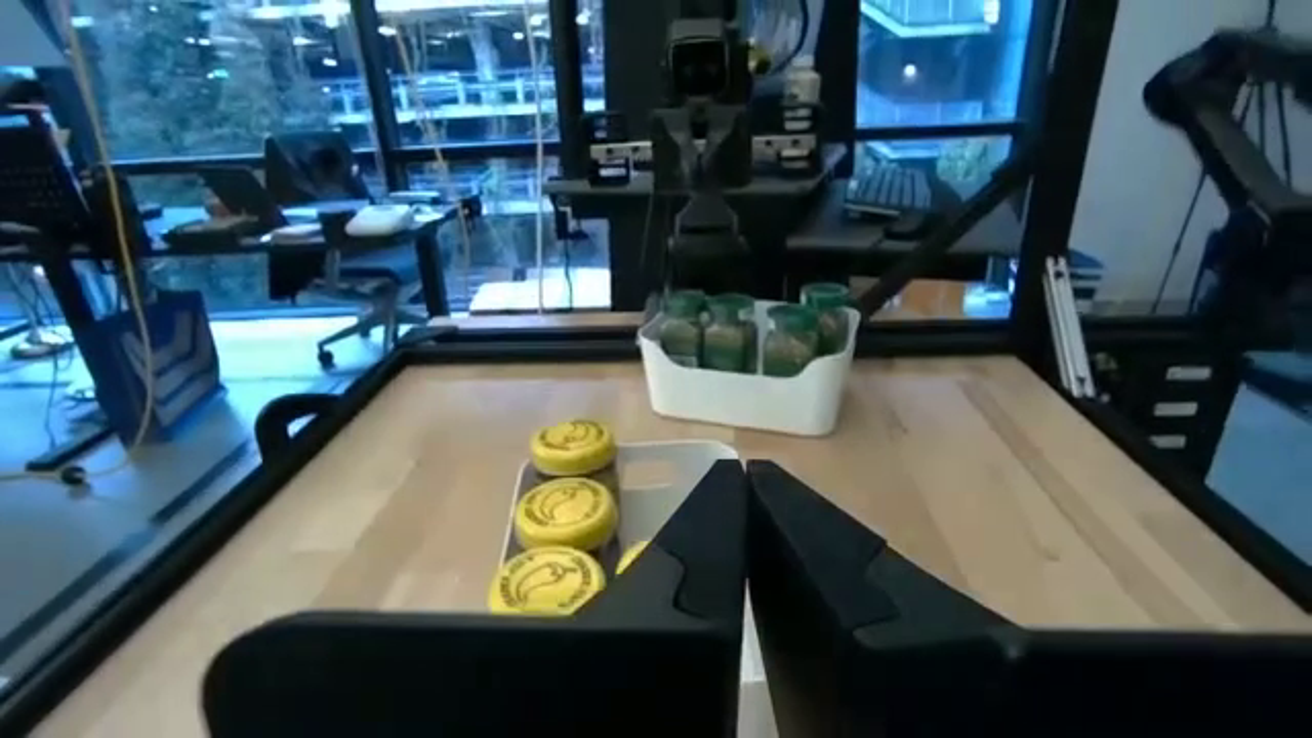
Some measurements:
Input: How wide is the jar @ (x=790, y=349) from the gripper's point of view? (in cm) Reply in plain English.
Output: Probably around 4.5 cm.
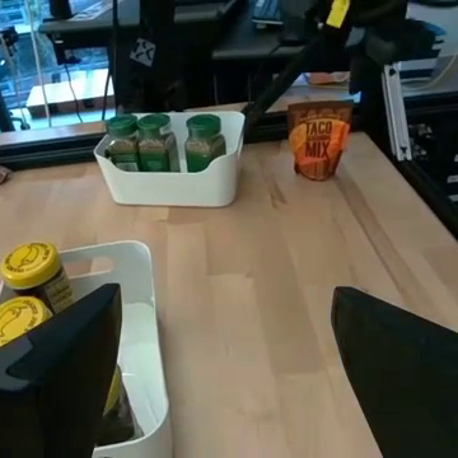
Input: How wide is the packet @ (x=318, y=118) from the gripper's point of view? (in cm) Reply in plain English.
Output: Probably around 7.4 cm.
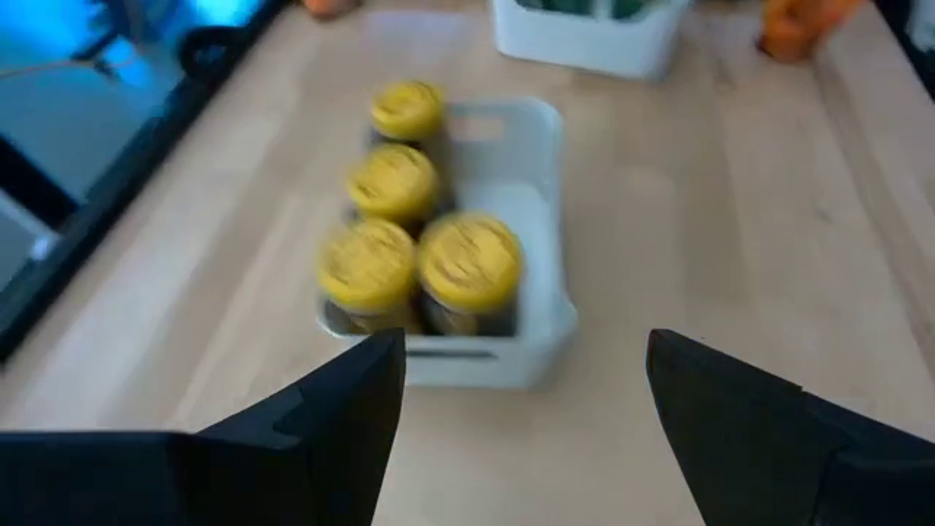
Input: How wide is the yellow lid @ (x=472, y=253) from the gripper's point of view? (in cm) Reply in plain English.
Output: Probably around 4.8 cm.
